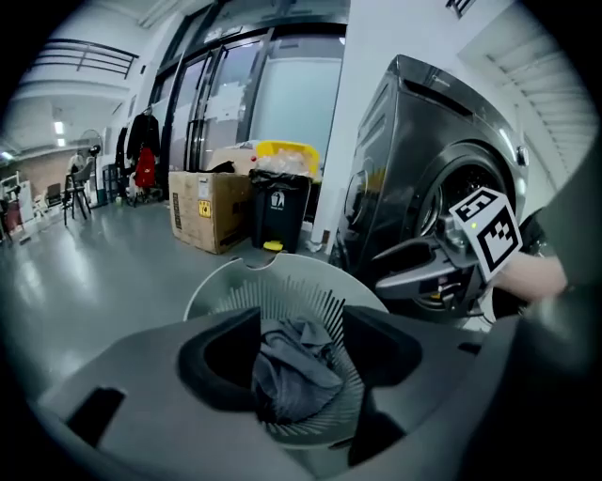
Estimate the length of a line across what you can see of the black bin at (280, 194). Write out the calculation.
True span ≈ 31.9 cm
Edge pixels: (253, 207), (303, 215)
Span in the image = √((303 - 253)² + (215 - 207)²) = 51 px
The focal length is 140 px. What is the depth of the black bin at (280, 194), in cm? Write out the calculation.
Depth = focal length · true span / span in the image = 140 · 31.9 / 51 = 87.6 cm
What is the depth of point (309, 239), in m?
1.282
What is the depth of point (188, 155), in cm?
148.1
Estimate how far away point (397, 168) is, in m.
0.225
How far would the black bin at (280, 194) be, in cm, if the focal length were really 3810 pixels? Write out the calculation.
Depth = focal length · true span / span in the image = 3810 · 31.9 / 51 = 2383.1 cm
